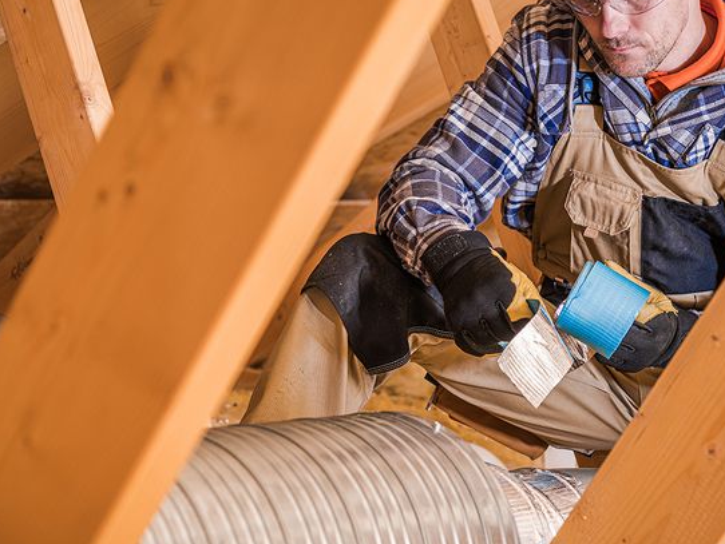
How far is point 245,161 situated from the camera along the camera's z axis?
696 millimetres

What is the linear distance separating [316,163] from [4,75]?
2.04 metres

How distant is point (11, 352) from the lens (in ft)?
2.60

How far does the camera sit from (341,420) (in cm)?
137

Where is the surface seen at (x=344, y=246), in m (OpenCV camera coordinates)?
(-0.03, -0.04, 1.84)

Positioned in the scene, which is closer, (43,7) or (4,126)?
(43,7)

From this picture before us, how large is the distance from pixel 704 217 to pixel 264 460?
103cm

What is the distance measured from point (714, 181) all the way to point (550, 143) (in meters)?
0.29

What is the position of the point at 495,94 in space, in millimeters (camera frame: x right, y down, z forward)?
(235, -314, 1984)

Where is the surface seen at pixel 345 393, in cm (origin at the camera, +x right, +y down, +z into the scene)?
(-3, 20, 183)

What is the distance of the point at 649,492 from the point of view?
47.8 inches

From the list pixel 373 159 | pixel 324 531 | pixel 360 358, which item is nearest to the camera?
pixel 324 531

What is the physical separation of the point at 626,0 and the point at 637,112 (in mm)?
192

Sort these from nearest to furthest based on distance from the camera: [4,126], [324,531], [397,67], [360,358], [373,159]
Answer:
[397,67], [324,531], [360,358], [4,126], [373,159]

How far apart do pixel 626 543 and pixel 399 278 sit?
72 centimetres

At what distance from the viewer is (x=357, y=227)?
2.67 meters

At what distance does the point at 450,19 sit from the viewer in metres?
2.36

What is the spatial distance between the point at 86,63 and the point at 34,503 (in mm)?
1165

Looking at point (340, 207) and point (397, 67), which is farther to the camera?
point (340, 207)

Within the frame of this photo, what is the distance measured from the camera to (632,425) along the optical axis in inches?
48.5

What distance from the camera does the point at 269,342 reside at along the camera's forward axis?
3.18 m

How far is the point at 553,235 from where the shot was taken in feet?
6.67

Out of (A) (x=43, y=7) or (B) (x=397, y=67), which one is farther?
(A) (x=43, y=7)
